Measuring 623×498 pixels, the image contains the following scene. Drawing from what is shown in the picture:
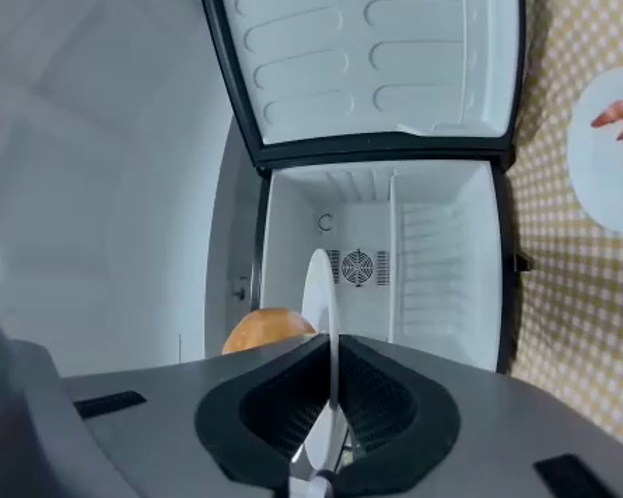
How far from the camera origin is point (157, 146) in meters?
1.898

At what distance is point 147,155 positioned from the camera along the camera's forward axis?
1.929 meters

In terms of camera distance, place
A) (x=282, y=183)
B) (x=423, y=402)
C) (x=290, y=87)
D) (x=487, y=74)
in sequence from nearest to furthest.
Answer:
1. (x=423, y=402)
2. (x=487, y=74)
3. (x=290, y=87)
4. (x=282, y=183)

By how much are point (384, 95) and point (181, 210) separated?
1.843m

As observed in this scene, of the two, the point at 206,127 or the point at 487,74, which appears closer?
the point at 487,74

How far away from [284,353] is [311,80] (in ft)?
1.113

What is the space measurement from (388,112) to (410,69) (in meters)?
0.070

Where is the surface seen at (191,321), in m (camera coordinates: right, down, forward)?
(-0.914, 0.550, 1.484)

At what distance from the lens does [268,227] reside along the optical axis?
409 mm

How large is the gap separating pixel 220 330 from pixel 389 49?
1.825 metres

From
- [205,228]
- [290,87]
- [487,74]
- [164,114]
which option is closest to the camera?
[487,74]

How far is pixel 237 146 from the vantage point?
5.360ft

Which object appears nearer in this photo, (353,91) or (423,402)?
(423,402)

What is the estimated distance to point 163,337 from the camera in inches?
64.39

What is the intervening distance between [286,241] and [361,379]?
394 mm

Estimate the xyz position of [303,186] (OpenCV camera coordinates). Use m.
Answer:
(-0.020, -0.141, 0.466)

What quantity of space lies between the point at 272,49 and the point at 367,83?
152 millimetres

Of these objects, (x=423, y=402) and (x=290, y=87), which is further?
(x=290, y=87)

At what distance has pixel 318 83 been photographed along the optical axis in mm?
260

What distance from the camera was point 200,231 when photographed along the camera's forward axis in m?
1.508

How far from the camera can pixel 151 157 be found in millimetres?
1904

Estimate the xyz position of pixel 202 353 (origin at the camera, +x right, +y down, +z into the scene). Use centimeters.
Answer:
(-80.6, 76.7, 141.4)

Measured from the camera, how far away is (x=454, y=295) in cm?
45.5
